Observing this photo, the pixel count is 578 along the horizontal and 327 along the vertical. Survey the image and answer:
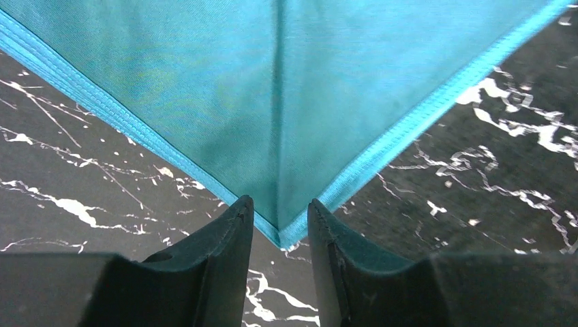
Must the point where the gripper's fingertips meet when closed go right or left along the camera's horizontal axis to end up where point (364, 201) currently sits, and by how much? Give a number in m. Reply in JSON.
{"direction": "right", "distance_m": 0.058}

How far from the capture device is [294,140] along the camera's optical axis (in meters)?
0.178

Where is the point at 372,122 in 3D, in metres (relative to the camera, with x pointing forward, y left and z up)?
(0.175, -0.053, 0.026)

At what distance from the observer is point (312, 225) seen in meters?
0.114

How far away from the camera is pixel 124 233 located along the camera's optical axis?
203 mm

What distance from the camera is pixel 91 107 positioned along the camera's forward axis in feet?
0.529

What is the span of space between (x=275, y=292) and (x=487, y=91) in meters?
0.204

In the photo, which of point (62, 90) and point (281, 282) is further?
point (281, 282)

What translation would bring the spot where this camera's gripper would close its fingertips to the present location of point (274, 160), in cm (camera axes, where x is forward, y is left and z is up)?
(3.4, 0.3, 2.1)

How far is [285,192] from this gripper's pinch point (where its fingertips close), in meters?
0.042

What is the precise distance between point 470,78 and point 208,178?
0.534 feet

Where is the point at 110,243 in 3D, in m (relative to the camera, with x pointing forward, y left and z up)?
(0.206, 0.123, -0.055)

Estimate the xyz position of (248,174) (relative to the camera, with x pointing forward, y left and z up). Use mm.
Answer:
(186, 22, -5)

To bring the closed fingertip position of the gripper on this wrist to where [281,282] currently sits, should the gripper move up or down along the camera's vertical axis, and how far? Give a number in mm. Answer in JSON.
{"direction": "down", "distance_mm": 74}

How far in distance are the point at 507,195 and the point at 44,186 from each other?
0.311 m

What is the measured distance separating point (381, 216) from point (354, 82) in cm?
9.8

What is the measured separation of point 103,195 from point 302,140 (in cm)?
13.3

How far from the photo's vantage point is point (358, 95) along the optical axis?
0.548 feet

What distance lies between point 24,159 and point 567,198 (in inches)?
14.32

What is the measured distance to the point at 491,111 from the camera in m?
0.178

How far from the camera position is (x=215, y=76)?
0.160m

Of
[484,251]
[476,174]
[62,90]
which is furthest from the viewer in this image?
[484,251]

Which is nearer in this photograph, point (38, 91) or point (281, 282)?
point (38, 91)

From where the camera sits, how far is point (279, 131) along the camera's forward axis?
0.175 m

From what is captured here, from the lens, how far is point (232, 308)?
0.286ft

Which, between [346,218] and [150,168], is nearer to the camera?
[150,168]

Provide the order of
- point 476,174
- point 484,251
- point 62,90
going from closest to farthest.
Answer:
point 62,90 → point 476,174 → point 484,251
